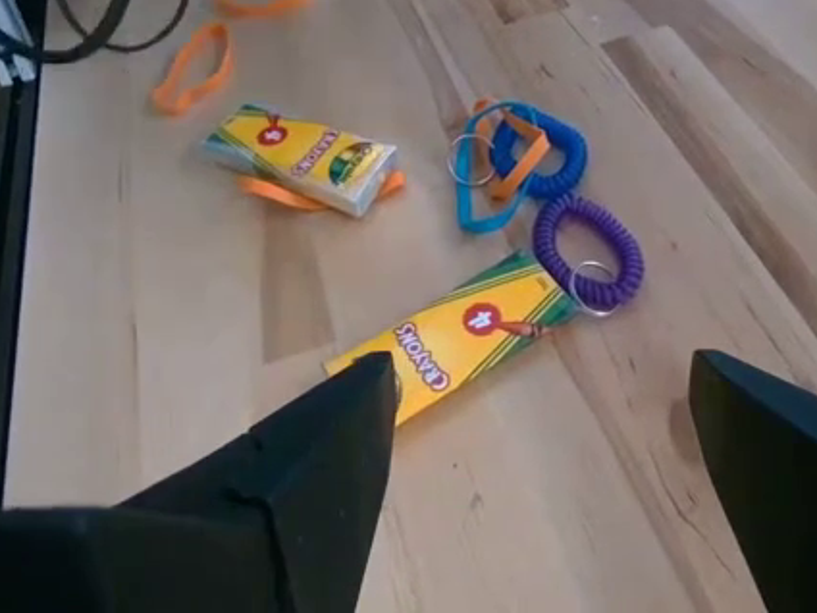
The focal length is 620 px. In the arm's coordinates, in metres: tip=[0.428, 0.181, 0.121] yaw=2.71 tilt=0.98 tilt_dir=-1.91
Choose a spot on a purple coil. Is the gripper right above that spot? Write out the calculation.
Purple coil: pixel (590, 247)
Where the gripper would land: (579, 532)
Offset right in the picture ≈ 0.014 m
Offset up in the picture ≈ 0.119 m
Picture right, in the arm's axes = (cos(yaw), sin(yaw)) = (cos(2.71), sin(2.71)) = (-0.908, 0.418)
Picture up, in the arm's axes = (-sin(yaw), cos(yaw)) = (-0.418, -0.908)
Move = offset right × picture right + offset up × picture up = 0.014 × (-0.908, 0.418) + 0.119 × (-0.418, -0.908) = (-0.062, -0.102) m
New position = tip + move = (0.428, 0.181) + (-0.062, -0.102) = (0.366, 0.079) m
Distance to move = √((-0.062)² + (-0.102)²) = 0.119 m
Lined up (within 0.02 m)? 0.119 ≥ 0.02, so no
